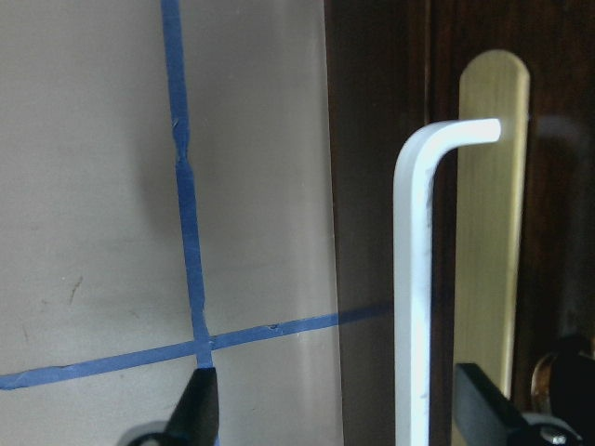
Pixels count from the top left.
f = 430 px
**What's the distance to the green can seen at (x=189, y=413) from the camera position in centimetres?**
I can't spot any green can.

